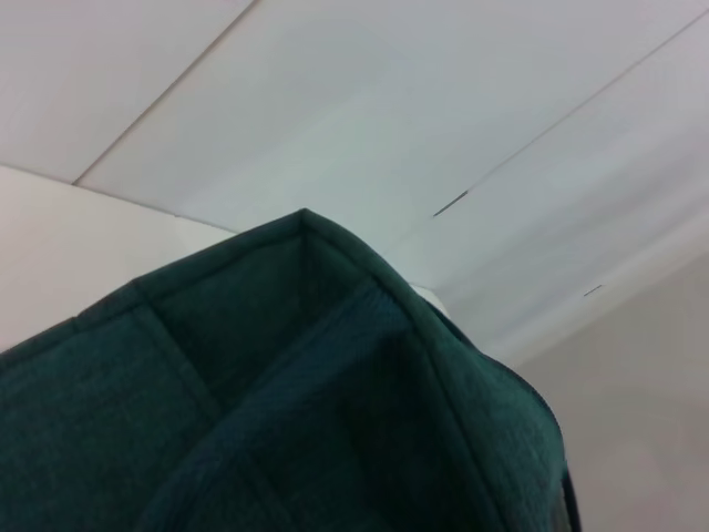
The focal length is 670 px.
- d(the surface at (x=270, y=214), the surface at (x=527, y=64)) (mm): 246
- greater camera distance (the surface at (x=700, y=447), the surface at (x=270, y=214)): surface at (x=700, y=447)
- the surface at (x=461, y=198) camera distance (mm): 727
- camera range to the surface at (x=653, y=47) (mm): 619
